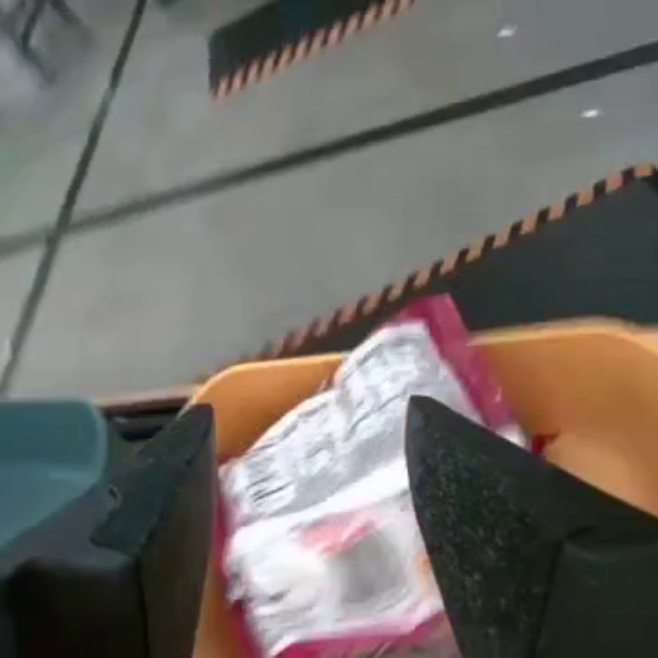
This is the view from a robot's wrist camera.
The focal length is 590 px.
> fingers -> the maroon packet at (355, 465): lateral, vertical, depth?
Right 1.0 inches; down 2.5 inches; forward 3.3 inches.
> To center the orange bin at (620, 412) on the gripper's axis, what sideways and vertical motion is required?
Right 5.8 inches; down 2.6 inches.
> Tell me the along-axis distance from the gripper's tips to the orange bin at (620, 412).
About 5.1 inches.
